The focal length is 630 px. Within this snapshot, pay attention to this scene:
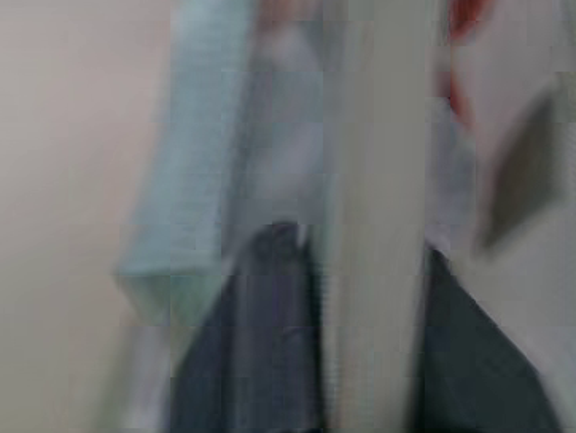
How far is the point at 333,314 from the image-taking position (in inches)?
2.54

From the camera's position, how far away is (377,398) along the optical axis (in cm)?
6.1

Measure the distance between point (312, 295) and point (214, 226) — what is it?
0.146 ft

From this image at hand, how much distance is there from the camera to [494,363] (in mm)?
61

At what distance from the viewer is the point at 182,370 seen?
0.064m

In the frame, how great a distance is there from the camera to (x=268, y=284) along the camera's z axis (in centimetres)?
6.8

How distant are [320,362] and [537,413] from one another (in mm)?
20

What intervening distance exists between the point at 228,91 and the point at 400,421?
0.076m

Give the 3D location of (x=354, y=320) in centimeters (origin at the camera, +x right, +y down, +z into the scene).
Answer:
(0.7, 1.0, 6.4)

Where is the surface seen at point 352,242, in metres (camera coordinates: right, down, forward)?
(0.007, 0.003, 0.066)

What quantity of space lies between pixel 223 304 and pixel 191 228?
0.043 metres

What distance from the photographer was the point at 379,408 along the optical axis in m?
0.061

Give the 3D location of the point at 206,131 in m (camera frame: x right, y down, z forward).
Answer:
(-0.015, -0.016, 0.117)

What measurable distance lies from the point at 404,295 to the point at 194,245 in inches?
1.99

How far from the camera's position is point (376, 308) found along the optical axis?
0.064 metres

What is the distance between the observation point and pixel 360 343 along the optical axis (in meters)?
0.063

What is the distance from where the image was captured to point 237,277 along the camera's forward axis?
70 mm

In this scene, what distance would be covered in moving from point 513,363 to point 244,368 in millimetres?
26
